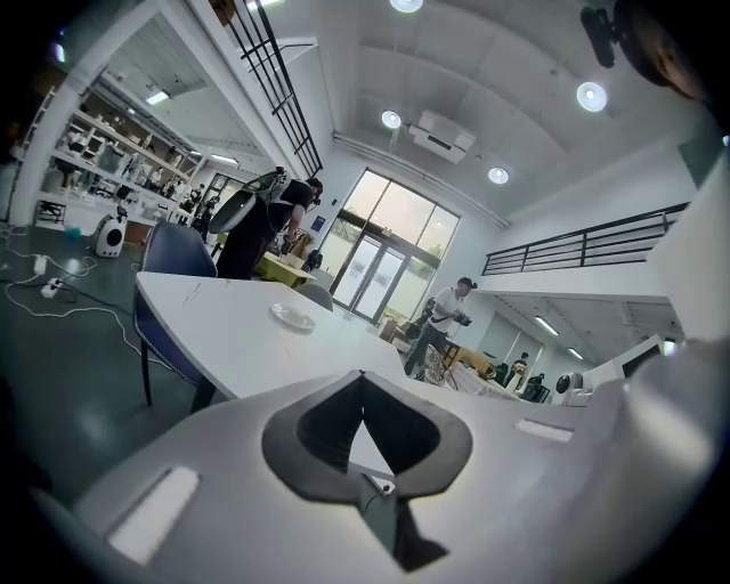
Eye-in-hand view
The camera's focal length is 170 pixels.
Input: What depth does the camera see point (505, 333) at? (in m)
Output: Around 4.602 m.
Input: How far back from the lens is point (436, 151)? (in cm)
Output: Around 362.6 cm.
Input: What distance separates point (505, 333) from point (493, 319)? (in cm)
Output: Around 76.5 cm.
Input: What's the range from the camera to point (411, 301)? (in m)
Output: Around 4.727 m.
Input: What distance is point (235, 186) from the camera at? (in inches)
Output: Around 168.8 in.
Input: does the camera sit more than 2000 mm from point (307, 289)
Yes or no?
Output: No.
